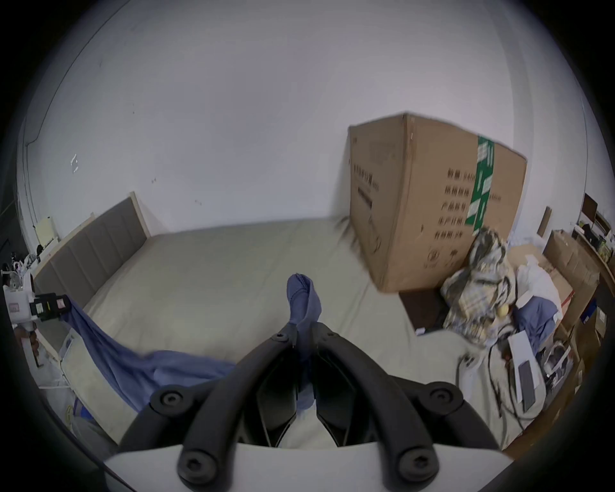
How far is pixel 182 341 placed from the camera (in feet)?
1.33

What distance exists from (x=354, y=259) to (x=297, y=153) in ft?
1.99

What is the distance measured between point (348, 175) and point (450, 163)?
25.56 inches

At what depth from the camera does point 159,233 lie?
1.11 m

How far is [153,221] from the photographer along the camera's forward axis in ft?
3.48

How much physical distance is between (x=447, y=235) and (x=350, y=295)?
34.5 centimetres

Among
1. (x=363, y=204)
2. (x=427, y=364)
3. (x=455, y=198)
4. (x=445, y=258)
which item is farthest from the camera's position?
(x=363, y=204)

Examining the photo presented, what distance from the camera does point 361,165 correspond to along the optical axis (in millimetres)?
677

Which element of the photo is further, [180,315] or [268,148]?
[268,148]

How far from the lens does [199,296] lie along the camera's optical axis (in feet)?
1.85

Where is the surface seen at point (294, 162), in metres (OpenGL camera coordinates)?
(-0.070, 0.442, -0.891)

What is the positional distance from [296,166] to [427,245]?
2.429ft

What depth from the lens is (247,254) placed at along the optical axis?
2.526 ft

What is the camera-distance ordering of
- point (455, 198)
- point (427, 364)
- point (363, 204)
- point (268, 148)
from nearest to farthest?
point (427, 364) < point (455, 198) < point (363, 204) < point (268, 148)

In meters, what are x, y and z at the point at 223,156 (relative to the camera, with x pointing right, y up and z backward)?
(-0.465, 0.496, -0.860)

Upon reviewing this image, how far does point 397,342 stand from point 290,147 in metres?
0.94

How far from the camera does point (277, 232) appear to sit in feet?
3.06

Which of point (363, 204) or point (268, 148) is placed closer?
point (363, 204)

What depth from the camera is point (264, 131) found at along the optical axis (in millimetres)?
797

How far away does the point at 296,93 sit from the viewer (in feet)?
2.25

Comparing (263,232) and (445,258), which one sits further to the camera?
(263,232)

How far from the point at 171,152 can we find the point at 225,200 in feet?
1.63

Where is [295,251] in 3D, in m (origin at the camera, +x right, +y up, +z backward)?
(-0.053, -0.020, -0.771)
